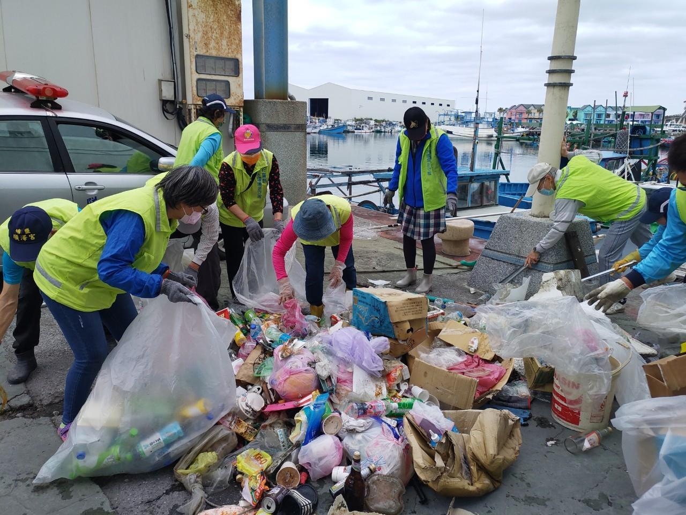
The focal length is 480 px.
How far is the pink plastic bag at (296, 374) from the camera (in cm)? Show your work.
Edge pixels: (298, 349), (298, 399)
Actual span ≈ 28.3 cm
Span in pixels = 399 - 349 = 50 px
Depth = focal length · actual span / span in pixels = 480 · 28.3 / 50 = 271.7 cm
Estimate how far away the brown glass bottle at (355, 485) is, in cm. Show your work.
Edge pixels: (356, 451), (352, 510)
Actual span ≈ 25.3 cm
Span in pixels = √((356 - 352)² + (510 - 451)²) = 59 px
Depth = focal length · actual span / span in pixels = 480 · 25.3 / 59 = 205.8 cm
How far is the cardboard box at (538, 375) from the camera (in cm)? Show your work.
Edge pixels: (536, 358), (536, 391)
Actual span ≈ 19.9 cm
Span in pixels = 391 - 358 = 33 px
Depth = focal length · actual span / span in pixels = 480 · 19.9 / 33 = 289.5 cm
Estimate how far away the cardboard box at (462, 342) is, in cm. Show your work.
Edge pixels: (442, 328), (495, 355)
Actual span ≈ 39.2 cm
Span in pixels = √((495 - 442)² + (355 - 328)²) = 59 px
Depth = focal length · actual span / span in pixels = 480 · 39.2 / 59 = 318.9 cm
